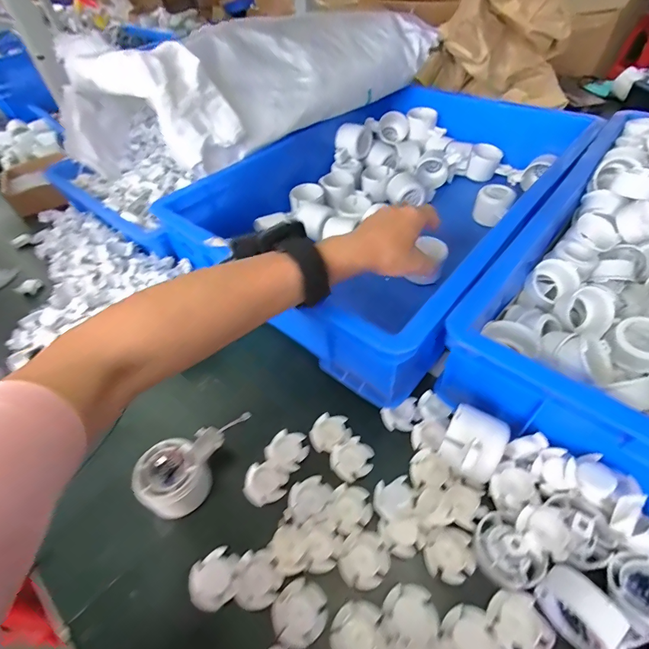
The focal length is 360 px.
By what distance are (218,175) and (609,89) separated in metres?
1.007

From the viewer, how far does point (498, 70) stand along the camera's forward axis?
0.703 metres

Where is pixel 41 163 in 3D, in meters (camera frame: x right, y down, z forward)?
(-0.577, -0.328, 0.741)

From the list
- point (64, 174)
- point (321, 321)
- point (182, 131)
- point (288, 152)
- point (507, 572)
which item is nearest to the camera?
point (507, 572)

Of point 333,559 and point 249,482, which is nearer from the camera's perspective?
point 333,559

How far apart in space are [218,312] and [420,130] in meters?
0.645

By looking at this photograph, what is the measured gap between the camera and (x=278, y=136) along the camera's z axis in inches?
23.22

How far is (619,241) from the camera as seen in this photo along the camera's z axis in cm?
44.9

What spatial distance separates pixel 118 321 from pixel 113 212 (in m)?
0.440

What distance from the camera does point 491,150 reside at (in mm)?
670

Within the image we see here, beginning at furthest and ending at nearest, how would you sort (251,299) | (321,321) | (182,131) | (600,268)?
(182,131)
(600,268)
(321,321)
(251,299)

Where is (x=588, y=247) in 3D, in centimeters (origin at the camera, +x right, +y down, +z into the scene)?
(32.7, -9.6, 45.0)

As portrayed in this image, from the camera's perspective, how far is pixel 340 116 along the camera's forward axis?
647 mm

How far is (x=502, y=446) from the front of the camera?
313 mm

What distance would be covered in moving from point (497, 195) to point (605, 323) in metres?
0.294

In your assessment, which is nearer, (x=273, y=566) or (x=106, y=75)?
(x=273, y=566)

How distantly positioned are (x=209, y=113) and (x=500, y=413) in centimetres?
54.0

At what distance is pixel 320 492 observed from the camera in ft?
1.178

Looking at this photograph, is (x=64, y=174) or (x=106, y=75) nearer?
(x=106, y=75)

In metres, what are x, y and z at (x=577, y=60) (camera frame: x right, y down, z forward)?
(0.700, -0.731, 1.004)

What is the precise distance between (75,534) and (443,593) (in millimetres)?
363

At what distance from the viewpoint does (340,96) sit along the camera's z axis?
2.057ft

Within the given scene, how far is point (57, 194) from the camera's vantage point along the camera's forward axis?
2.365ft
